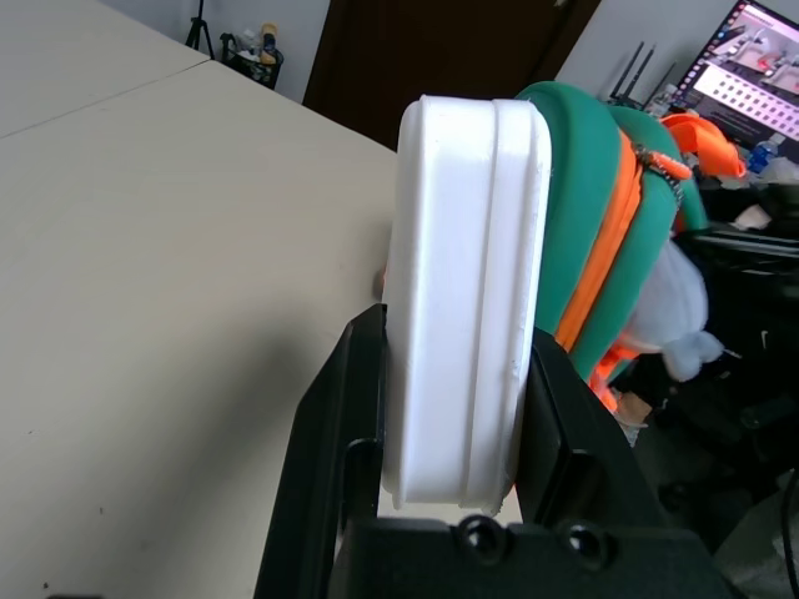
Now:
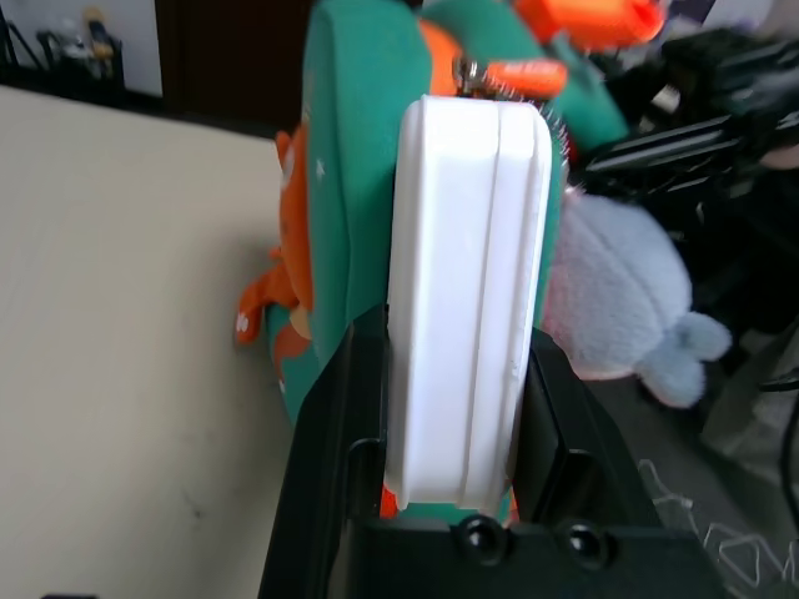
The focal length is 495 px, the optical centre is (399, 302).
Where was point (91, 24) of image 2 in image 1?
[266, 36]
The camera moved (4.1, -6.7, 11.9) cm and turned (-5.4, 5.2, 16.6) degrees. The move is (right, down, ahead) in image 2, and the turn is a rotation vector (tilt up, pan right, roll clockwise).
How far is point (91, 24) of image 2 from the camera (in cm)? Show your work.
Same point in image 1: (266, 36)
Lens distortion: small
Without the rotation = (266, 36) rotated by (5.4, -5.2, -16.6) degrees = (123, 23)
Shift in x = 123 − 91 = 32 px
Pixels from centre = 123 − 399 = -276 px
Depth = (focal length × move right − pixels from centre × move ahead) / shift = (495 × 4.1 − (-276) × 11.9) / 32 = (2029.5 − (-3284.4)) / 32 = 5313.9 / 32 = 166.1 cm
